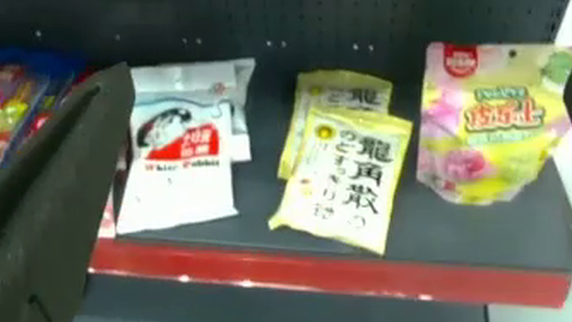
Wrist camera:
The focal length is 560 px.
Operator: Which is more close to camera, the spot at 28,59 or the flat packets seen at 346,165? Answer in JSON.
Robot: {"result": "flat packets seen at 346,165"}
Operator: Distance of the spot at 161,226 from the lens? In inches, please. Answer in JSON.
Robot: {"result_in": 25.7}
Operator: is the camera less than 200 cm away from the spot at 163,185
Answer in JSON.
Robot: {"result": true}
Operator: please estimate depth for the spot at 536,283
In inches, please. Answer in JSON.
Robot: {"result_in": 24.2}
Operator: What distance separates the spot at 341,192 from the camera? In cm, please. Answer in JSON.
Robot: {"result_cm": 64.8}
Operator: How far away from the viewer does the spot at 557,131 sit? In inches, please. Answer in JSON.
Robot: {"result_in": 23.1}
